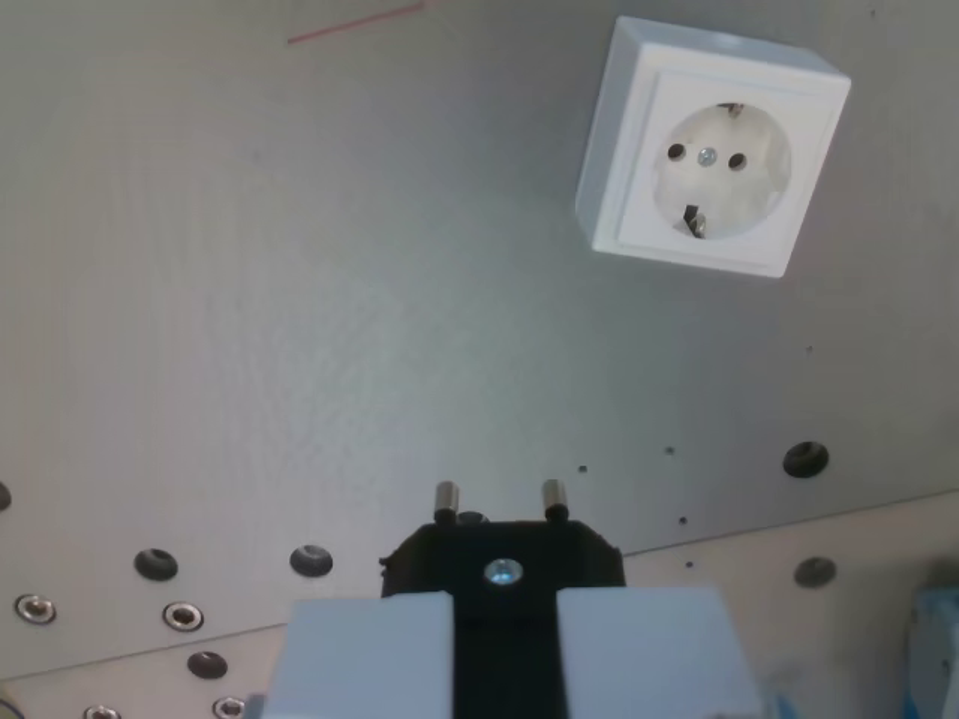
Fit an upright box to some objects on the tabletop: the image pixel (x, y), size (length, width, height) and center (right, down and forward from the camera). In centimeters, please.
white power socket: [706, 149]; [6.2, 6.2, 5.3]; [6.7, -6.9, 28.5] cm

